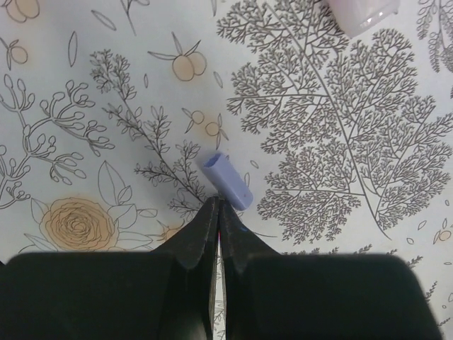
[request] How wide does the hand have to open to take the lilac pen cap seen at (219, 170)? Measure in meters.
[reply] 0.014 meters.
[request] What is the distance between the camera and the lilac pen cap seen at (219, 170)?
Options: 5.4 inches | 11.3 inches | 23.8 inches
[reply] 5.4 inches
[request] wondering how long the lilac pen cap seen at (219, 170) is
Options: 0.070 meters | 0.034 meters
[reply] 0.034 meters
